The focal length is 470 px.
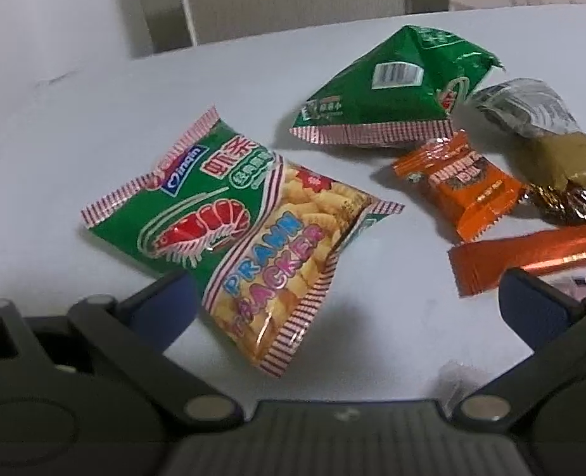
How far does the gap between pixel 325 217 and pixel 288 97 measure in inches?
7.25

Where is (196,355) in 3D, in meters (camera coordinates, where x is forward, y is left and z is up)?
(0.226, 0.048, -0.059)

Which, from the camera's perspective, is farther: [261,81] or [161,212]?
[261,81]

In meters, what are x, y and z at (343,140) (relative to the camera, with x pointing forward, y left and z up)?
(0.296, -0.032, 0.063)

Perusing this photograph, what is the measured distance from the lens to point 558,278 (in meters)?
0.22

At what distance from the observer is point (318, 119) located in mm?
301

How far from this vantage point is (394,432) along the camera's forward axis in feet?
0.19

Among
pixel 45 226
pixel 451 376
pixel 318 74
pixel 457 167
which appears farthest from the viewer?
pixel 318 74

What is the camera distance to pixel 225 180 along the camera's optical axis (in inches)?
8.98

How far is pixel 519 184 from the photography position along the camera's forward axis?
0.25 metres

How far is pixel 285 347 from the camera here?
20.0cm

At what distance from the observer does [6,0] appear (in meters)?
0.47

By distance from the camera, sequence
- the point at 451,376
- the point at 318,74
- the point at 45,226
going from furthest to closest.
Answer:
the point at 318,74, the point at 45,226, the point at 451,376

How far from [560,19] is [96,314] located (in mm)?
543

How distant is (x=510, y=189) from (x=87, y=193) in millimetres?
285

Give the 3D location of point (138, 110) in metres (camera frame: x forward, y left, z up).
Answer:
(0.391, 0.140, 0.108)

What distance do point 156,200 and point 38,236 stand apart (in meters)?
0.13

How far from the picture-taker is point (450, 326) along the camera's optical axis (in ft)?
0.71

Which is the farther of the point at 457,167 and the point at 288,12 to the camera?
the point at 288,12

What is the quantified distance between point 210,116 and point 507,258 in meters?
0.20

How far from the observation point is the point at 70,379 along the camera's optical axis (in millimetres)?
69

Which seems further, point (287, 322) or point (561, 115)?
point (561, 115)

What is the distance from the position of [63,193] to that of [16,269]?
74mm
